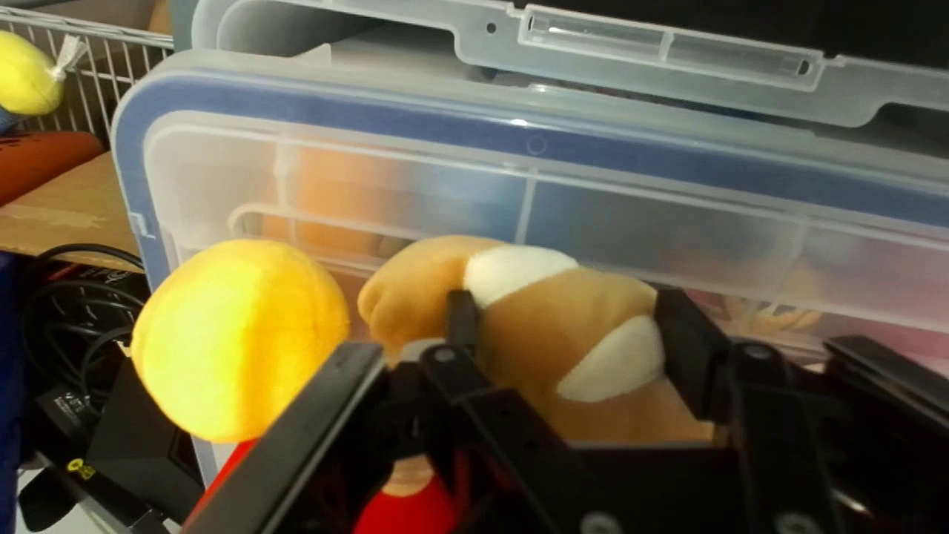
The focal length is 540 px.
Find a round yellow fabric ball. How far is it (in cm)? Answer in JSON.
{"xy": [241, 341], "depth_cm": 15.8}
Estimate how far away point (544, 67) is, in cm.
21.6
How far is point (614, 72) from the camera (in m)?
0.21
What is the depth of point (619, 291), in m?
0.17
